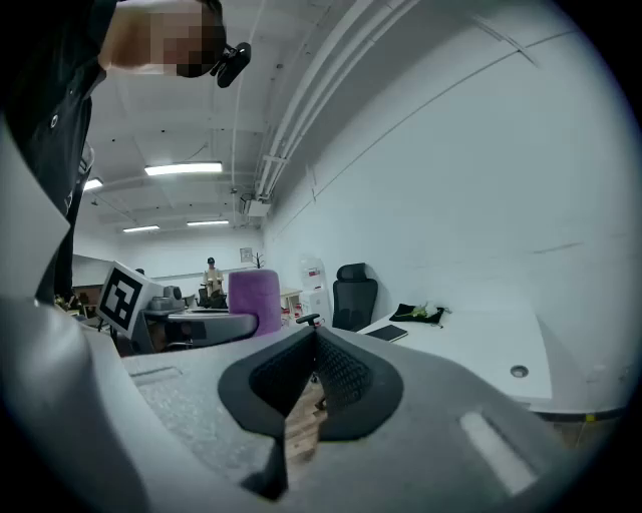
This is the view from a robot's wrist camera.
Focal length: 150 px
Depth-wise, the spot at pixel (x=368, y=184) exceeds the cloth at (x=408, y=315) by 1.3 ft.
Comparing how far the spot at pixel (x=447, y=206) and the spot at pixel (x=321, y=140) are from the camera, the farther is the spot at pixel (x=321, y=140).
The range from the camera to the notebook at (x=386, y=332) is 2.4 ft.
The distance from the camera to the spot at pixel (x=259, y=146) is 8.1 ft.
